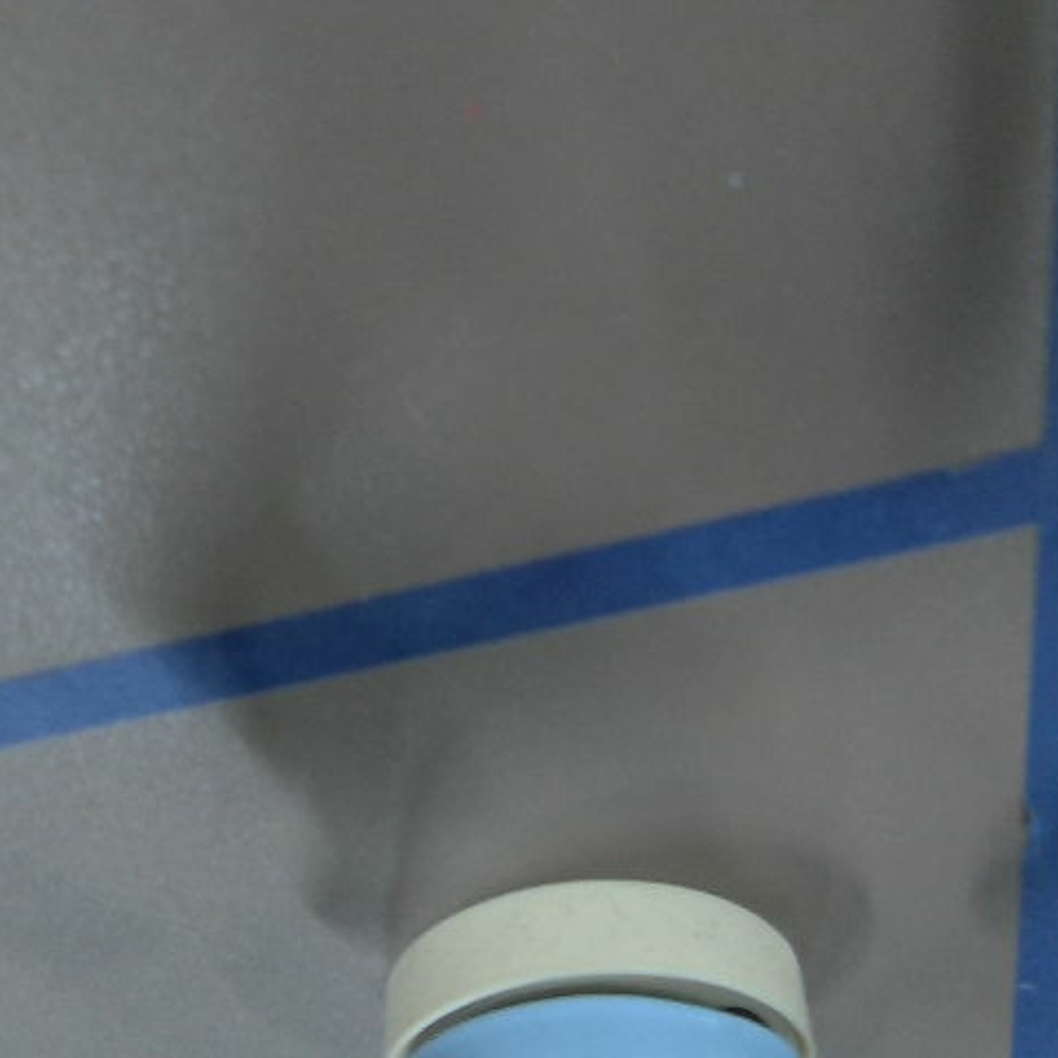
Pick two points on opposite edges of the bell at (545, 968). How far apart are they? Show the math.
True size ≈ 6.1 cm
Edges: (393, 968), (799, 968)
Size in the image = 799 - 393 = 406 px
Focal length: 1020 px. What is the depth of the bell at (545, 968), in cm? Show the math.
Distance = focal length × true size / size in the image = 1020 × 6.1 / 406 = 15.3 cm
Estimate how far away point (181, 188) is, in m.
0.092
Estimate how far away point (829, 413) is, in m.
0.109
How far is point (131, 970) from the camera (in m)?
0.171
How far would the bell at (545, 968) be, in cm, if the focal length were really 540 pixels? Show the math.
Distance = focal length × true size / size in the image = 540 × 6.1 / 406 = 8.1 cm
